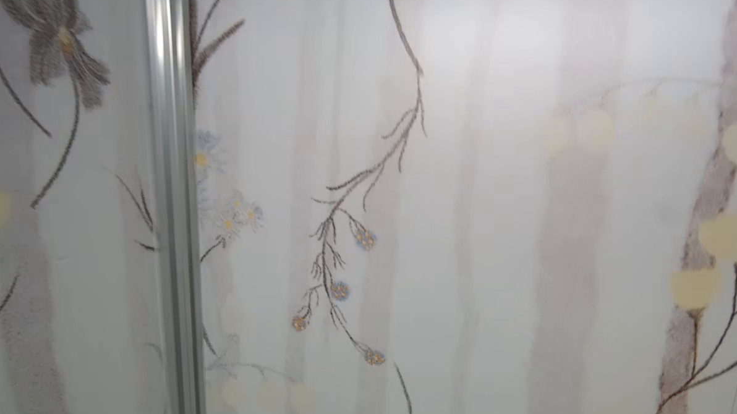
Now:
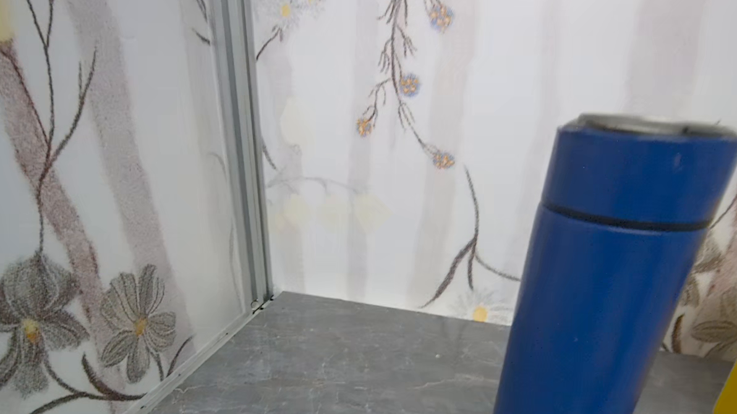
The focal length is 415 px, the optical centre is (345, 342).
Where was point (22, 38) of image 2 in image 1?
out of view
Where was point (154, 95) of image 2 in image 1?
[82, 302]
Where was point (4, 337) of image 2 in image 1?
out of view
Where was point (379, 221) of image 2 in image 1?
[314, 409]
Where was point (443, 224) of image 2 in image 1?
out of view
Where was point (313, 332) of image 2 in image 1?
out of view
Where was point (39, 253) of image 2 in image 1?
out of view
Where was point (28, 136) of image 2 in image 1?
out of view
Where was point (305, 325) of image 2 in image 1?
out of view
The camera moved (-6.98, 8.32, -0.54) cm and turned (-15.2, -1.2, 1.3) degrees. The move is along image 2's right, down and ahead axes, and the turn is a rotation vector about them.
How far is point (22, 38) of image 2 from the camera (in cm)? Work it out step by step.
Same point in image 1: out of view, so can't triangulate
Depth by eye ≈ 28.4 cm
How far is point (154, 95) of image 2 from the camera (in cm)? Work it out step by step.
Same point in image 1: (82, 302)
Lens distortion: small, but non-square pixels can throw off triangulation
Depth by eye ≈ 39.3 cm
